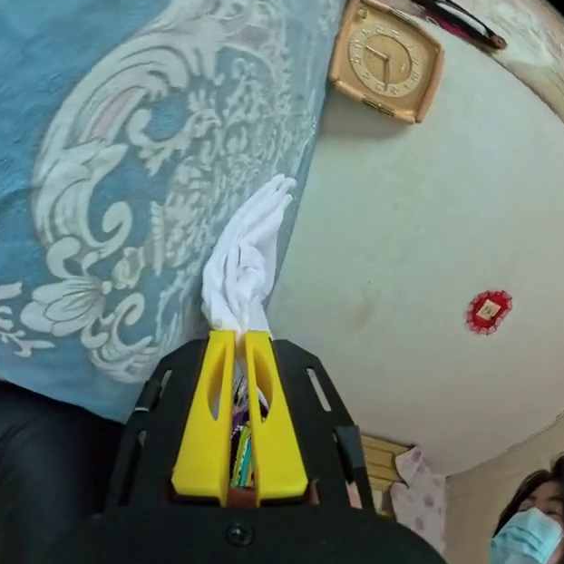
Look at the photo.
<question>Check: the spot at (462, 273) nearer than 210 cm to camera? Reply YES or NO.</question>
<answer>YES</answer>
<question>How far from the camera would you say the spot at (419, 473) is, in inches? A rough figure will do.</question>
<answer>about 67 in</answer>
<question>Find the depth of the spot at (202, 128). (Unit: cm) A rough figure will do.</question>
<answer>about 14 cm</answer>
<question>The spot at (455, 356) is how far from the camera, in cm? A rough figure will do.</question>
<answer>about 132 cm</answer>
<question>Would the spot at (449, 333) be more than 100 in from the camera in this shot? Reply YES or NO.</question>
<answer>NO</answer>
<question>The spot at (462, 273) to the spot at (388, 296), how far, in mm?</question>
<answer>about 389 mm</answer>
